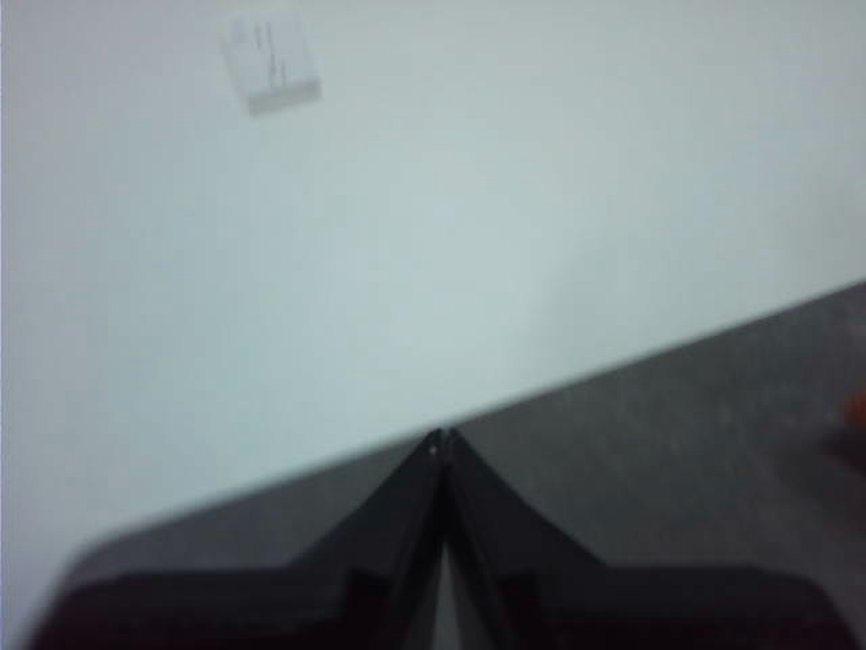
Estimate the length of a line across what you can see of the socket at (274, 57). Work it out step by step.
True size ≈ 9.2 cm
Edge pixels: (229, 71), (308, 47)
Size in the image = √((308 - 229)² + (71 - 47)²) = 83 px
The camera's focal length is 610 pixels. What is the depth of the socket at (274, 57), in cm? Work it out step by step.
Depth = focal length × true size / size in the image = 610 × 9.2 / 83 = 67.6 cm
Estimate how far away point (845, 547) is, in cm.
47.4
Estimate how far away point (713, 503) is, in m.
0.56
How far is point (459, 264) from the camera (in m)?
0.82
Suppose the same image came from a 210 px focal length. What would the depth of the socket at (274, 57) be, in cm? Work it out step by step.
Depth = focal length × true size / size in the image = 210 × 9.2 / 83 = 23.3 cm
